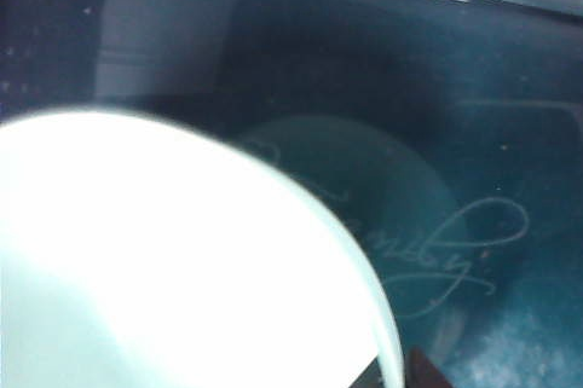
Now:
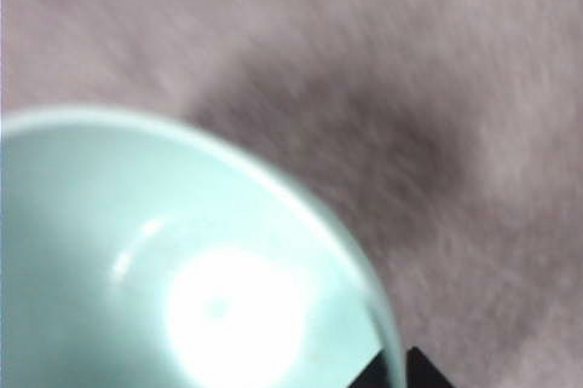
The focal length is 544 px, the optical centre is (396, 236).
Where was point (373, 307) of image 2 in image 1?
moved
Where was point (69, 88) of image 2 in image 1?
out of view
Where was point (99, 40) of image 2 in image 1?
out of view
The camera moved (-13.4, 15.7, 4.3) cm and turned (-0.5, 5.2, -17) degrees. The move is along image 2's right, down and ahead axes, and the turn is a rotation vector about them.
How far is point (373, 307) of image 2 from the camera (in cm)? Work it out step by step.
Same point in image 1: it moved, so can't triangulate
Estimated depth ≈ 11.7 cm
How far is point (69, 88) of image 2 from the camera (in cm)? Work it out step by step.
Same point in image 1: out of view, so can't triangulate
Estimated depth ≈ 16.4 cm
